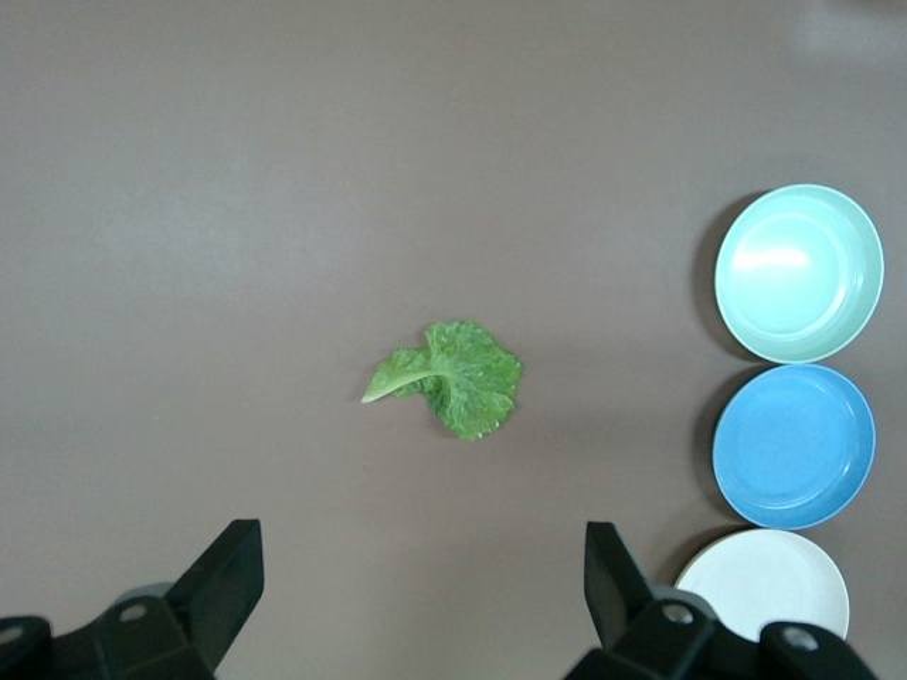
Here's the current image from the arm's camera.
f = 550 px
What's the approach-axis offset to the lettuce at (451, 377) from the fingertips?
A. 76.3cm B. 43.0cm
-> B
